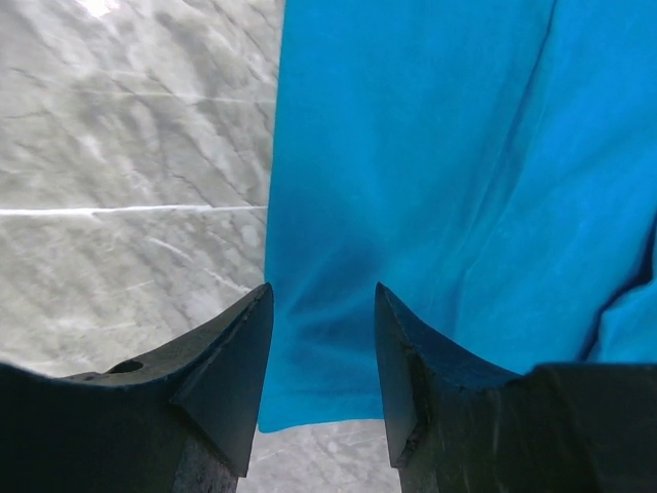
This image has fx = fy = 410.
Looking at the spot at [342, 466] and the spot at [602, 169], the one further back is the spot at [342, 466].
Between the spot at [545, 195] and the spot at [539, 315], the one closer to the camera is the spot at [545, 195].
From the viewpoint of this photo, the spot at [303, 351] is 19 cm away.
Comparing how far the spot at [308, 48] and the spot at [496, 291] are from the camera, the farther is the spot at [496, 291].
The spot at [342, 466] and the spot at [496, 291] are 14 cm apart.
